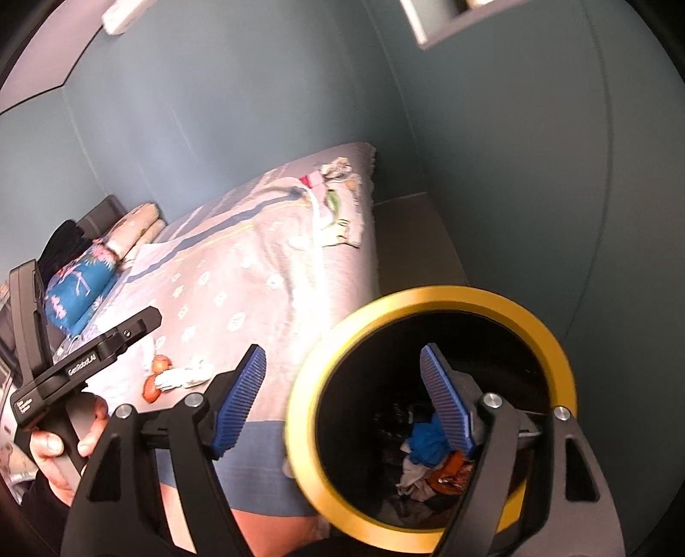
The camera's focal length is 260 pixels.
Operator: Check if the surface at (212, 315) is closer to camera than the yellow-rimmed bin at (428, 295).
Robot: no
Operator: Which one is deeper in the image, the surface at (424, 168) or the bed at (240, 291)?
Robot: surface at (424, 168)
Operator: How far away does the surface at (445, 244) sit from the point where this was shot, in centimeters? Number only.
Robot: 120.6
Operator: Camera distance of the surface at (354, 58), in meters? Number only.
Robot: 1.140
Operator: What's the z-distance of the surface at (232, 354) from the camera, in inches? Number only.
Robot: 17.1
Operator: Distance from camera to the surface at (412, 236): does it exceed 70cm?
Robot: yes
